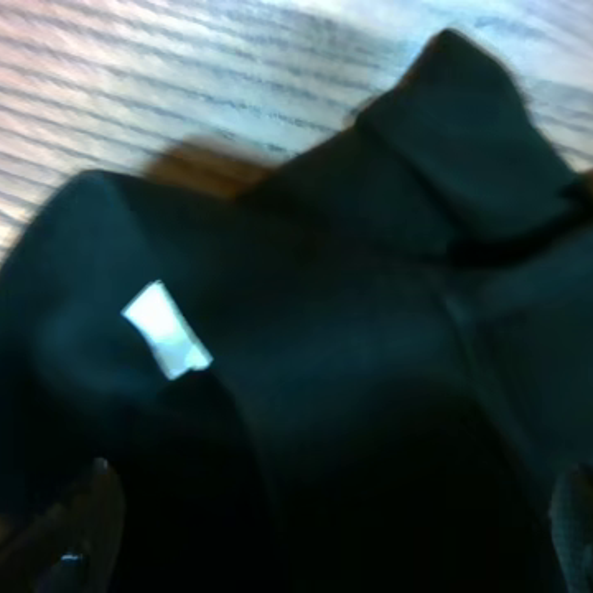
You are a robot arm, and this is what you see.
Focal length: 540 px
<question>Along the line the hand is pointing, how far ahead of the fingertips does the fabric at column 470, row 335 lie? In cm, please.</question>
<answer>~5.1 cm</answer>
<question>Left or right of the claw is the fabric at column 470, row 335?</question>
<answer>Right</answer>
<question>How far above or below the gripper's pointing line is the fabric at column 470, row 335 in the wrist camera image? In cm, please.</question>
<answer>Up: 0.3 cm</answer>
